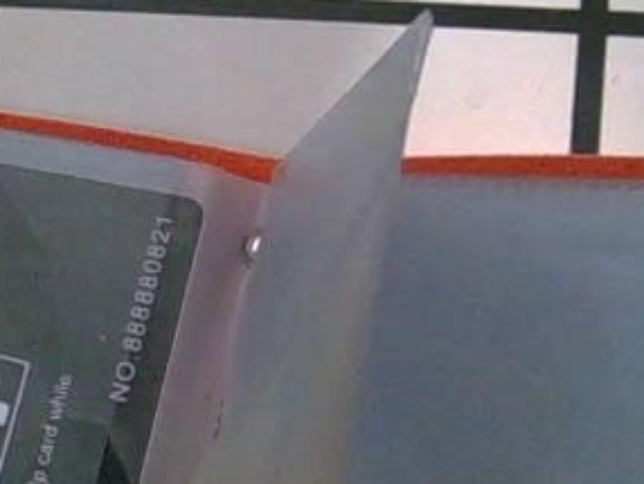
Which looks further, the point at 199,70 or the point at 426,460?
the point at 199,70

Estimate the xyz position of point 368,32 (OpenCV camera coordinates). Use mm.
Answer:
(7, -33, 140)

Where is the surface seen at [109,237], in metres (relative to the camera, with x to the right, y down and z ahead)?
(-0.031, -0.001, 0.126)

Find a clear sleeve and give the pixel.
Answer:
[305,329]

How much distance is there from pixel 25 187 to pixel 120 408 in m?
0.036

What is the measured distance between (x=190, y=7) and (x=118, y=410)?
0.217 feet

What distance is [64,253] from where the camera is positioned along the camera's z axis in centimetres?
12.6

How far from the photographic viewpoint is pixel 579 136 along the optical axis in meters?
0.134

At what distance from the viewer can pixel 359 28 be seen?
0.462ft

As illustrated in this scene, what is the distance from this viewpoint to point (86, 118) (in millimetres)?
141

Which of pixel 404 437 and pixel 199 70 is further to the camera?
pixel 199 70

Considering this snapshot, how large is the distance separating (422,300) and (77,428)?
51mm

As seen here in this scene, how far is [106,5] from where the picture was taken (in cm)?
14.5

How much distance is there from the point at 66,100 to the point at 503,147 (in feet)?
0.226

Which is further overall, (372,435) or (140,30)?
(140,30)

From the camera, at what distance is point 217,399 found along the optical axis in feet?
0.407

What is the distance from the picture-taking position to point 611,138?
0.439 ft

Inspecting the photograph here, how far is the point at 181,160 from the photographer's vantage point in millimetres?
129

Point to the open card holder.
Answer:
[564, 350]
